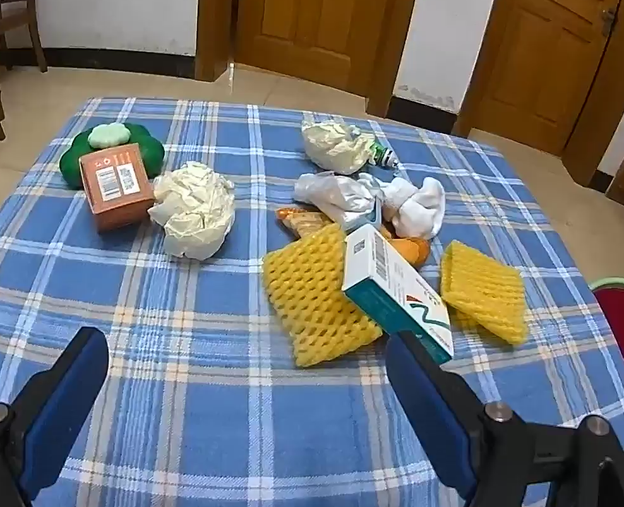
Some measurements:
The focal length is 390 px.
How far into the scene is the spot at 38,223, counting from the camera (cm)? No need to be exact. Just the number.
25
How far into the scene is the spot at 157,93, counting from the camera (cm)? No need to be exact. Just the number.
162
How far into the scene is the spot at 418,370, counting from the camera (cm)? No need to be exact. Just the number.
9
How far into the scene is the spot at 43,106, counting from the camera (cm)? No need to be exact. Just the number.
140
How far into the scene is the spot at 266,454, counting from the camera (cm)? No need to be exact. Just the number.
18
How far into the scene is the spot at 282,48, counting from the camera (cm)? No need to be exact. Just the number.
187
